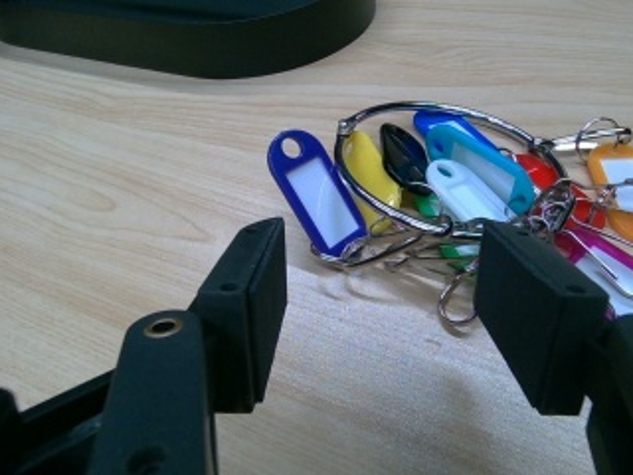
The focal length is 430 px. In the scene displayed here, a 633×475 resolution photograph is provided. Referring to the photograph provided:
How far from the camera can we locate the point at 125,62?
0.258 meters

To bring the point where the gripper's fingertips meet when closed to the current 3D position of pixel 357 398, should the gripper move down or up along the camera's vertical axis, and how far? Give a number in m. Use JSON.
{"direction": "down", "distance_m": 0.038}

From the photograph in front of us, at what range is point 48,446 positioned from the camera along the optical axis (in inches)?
2.48

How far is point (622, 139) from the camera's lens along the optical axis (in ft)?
0.515

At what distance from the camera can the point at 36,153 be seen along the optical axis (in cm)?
21.6

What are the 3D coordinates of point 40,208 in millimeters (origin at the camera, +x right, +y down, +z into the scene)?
(-116, -12, 189)

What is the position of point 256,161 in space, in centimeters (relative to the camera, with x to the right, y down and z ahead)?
(-2.6, -3.3, 18.9)

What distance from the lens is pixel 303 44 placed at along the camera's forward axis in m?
0.226

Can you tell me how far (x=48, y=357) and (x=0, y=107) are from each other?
0.176 m

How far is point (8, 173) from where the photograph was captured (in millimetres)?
208

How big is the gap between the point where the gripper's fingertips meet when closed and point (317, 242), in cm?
3.5

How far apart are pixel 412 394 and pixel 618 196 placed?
0.328ft

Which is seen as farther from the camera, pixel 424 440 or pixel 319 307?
pixel 319 307

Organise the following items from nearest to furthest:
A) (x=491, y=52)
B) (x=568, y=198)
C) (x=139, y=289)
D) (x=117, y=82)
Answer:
(x=568, y=198), (x=139, y=289), (x=491, y=52), (x=117, y=82)

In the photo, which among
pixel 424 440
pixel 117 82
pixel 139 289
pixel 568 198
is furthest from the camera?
pixel 117 82

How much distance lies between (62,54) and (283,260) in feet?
0.864

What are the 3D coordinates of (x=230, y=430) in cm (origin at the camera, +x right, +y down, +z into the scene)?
(-2.3, 5.2, 11.8)

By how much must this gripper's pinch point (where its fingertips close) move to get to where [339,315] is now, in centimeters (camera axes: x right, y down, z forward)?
(-1.0, 1.8, 2.4)

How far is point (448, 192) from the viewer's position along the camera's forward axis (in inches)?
5.61

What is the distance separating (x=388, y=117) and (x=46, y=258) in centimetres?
15.2

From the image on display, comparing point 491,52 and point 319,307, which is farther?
point 491,52

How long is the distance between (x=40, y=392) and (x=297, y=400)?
0.078 meters

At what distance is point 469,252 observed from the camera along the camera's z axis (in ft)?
0.427

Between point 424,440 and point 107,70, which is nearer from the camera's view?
point 424,440

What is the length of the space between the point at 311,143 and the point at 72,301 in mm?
99

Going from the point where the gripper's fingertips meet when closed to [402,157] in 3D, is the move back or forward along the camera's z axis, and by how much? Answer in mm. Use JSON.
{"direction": "forward", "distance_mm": 51}

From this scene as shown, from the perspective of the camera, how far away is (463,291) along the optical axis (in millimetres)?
134
